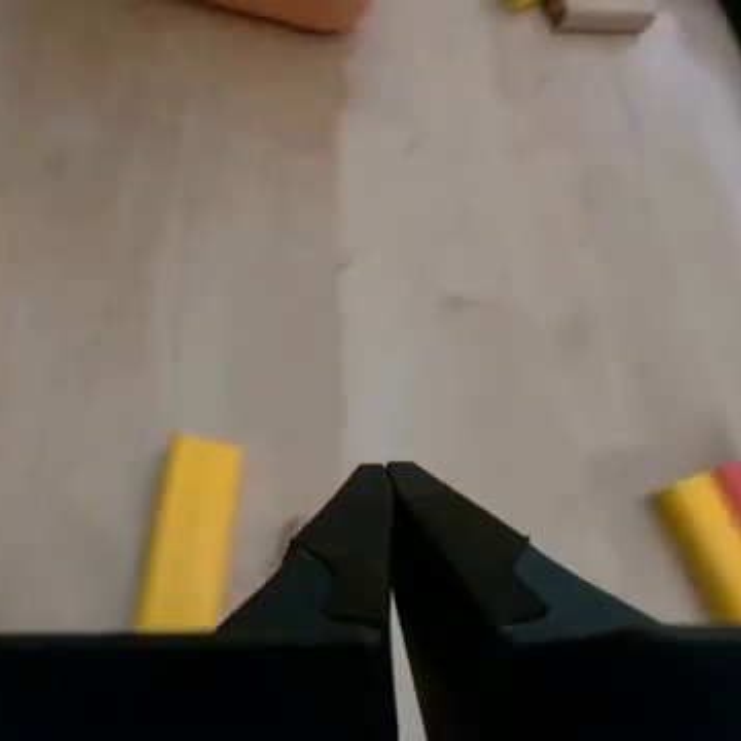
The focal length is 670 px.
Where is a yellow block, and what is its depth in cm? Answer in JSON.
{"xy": [184, 583], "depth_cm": 19.7}
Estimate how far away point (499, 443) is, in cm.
26.6
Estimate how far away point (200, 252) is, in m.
0.264
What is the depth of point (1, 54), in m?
0.276
